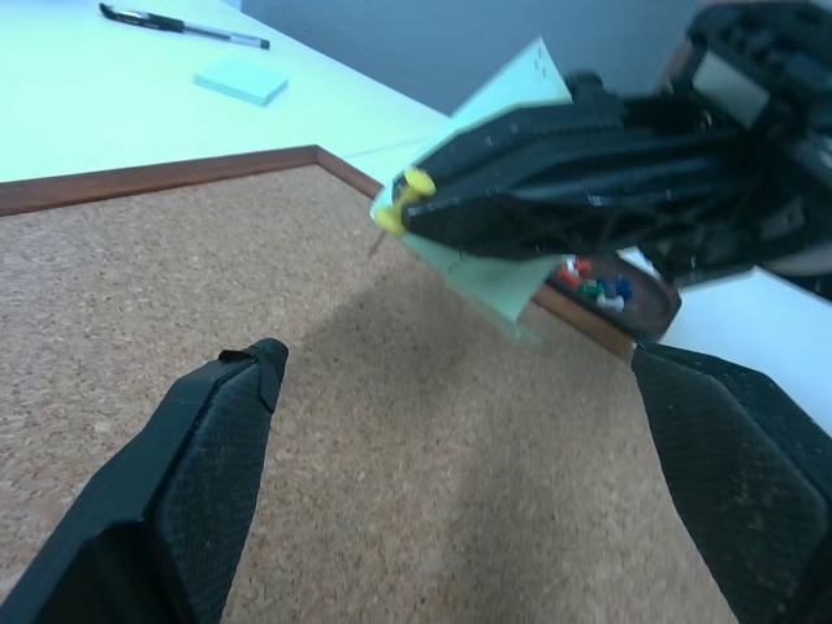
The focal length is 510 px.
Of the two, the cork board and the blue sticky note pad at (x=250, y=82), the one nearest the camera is the cork board.
